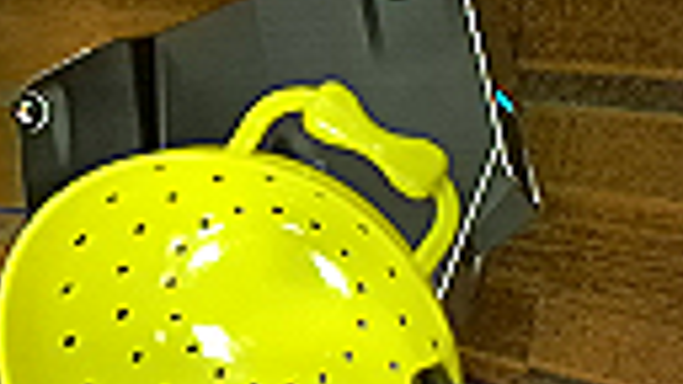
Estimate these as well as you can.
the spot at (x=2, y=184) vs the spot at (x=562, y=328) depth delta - 47.1 cm
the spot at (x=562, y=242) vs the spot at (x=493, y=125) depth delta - 25.7 cm
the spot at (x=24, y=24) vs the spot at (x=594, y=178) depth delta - 43.2 cm
